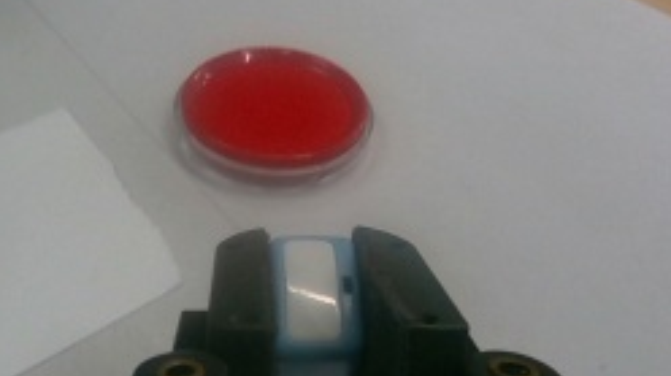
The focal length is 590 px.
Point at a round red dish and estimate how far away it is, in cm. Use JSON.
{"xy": [274, 106], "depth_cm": 23.8}
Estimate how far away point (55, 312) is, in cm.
18.5
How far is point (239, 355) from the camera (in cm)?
7.5
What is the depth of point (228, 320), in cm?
7.7
